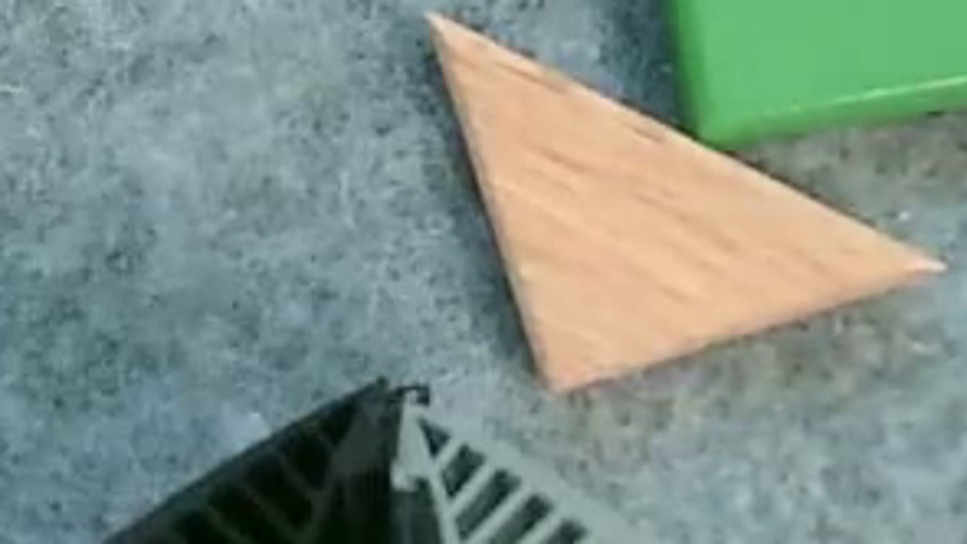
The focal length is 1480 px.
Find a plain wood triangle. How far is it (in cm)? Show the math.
Location: (650, 250)
Edges: (565, 389), (687, 139)
Size in pixels = √((687 − 565)² + (389 − 139)²) = 278 px
Real size ≈ 2.4 cm
Distance = focal length × real size ÷ size in pixels = 1480 × 2.4 ÷ 278 = 12.8 cm
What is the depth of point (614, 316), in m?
0.126
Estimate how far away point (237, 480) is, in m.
0.111
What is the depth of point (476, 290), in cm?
13.5
